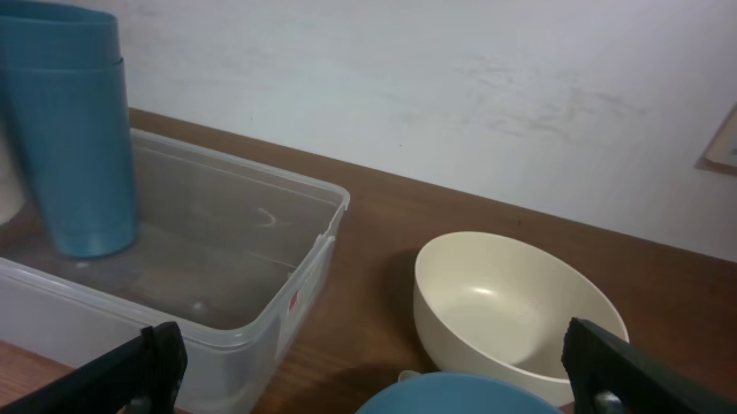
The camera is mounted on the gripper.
Q1. Approach-axis distance from fingertips to the blue cup at (62, 105), please. Tell me briefly.
A1. The blue cup at (62, 105): 19.5 cm.

Q2. How far in the gripper's pointing direction does the container at (221, 270) lie beyond the fingertips? Tell me briefly.
A2. 22.6 cm ahead.

Q3. For alignment with the blue cup at (62, 105), how should the TCP move sideways and vertically in the tool frame? Tell me briefly.
A3. Jog 21.6 cm left and 2.7 cm up.

